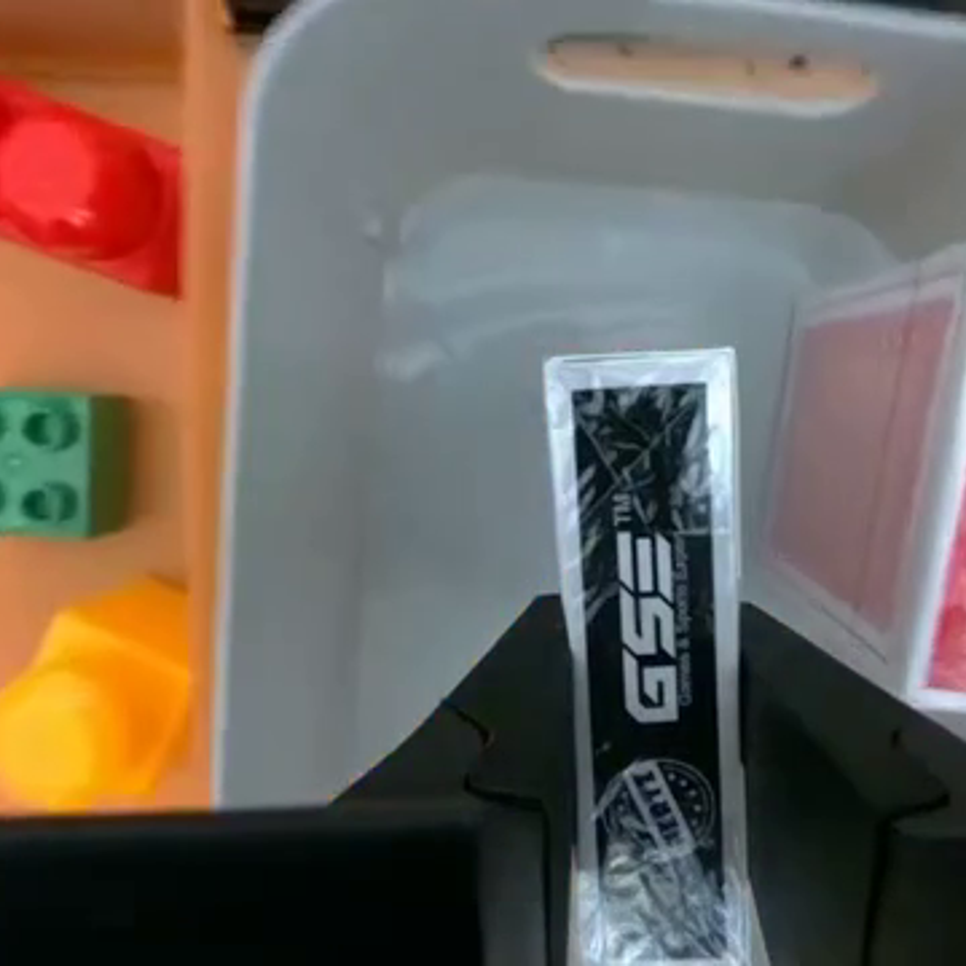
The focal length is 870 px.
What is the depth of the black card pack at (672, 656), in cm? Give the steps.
Real span ~ 1.6 cm
Opposite edges: (575, 659), (736, 655)
Span in the image = sqrt((736 - 575)**2 + (659 - 655)**2) = 161 px
Distance = focal length * real span / span in the image = 870 * 1.6 / 161 = 8.6 cm
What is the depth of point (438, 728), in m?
0.071
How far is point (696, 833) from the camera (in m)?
0.089
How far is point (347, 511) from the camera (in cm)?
19.5
